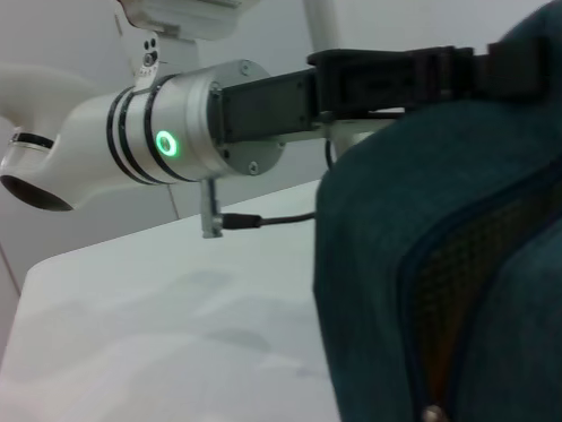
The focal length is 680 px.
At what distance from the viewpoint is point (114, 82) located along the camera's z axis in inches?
51.65

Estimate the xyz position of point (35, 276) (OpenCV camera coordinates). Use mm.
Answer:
(-248, 66, 691)

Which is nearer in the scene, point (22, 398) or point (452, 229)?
point (452, 229)

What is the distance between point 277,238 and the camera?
0.659 m

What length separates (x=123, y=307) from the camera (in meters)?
0.584

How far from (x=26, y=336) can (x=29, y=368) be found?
0.058 meters

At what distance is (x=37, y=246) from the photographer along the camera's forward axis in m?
1.391

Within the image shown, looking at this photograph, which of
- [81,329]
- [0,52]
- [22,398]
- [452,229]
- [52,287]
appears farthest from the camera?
[0,52]

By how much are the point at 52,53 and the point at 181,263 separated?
0.797 metres

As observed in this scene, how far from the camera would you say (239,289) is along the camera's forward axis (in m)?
0.572

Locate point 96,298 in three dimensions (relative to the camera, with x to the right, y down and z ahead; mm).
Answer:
(-165, 78, 613)

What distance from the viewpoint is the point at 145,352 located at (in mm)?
504

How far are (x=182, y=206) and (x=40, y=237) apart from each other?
11.92 inches

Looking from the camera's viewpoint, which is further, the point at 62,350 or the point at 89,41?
the point at 89,41

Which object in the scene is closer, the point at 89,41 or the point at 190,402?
the point at 190,402

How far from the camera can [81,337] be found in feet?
1.794

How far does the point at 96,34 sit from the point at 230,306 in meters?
0.897

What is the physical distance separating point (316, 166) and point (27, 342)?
0.876 meters

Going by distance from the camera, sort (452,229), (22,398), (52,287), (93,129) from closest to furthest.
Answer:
1. (452,229)
2. (93,129)
3. (22,398)
4. (52,287)

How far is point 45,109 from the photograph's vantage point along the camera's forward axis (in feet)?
1.461

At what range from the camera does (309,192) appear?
2.484 ft

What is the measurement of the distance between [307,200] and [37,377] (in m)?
0.338

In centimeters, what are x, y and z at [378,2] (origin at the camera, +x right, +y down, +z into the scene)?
(15.2, -32.7, 108.0)
